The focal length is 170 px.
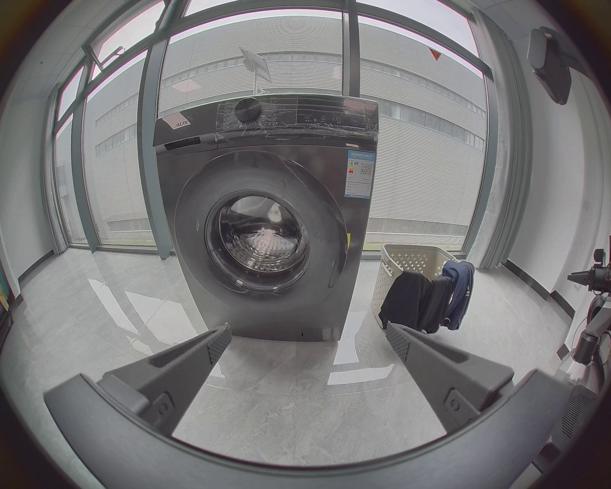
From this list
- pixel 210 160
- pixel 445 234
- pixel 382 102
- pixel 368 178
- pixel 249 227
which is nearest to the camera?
pixel 210 160

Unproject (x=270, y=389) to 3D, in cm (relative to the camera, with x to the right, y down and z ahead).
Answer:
(-12.2, 50.8, 45.8)

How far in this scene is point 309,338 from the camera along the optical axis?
0.626m

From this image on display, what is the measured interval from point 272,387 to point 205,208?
2.031 feet

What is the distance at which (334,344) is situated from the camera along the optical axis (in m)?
0.640

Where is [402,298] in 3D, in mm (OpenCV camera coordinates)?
(361, 199, 544)

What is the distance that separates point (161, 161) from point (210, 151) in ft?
0.560

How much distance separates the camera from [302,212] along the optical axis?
0.383 meters

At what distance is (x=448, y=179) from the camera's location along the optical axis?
3.566 ft

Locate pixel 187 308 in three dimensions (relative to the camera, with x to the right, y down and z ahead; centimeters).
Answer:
(-64.2, 35.0, 75.7)

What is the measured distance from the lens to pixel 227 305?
0.548 metres

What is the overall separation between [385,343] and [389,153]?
1194mm

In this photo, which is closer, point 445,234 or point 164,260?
point 164,260

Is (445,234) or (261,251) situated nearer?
(261,251)

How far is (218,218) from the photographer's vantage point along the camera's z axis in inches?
16.58

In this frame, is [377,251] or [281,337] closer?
[281,337]

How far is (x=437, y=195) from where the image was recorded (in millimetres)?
1152

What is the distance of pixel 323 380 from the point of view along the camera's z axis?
0.495 metres

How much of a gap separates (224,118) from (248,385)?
80.6 cm

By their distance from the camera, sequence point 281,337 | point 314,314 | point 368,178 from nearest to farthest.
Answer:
1. point 368,178
2. point 314,314
3. point 281,337

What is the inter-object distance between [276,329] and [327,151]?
61.9cm

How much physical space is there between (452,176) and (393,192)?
2.059 ft

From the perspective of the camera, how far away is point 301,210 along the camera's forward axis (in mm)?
380
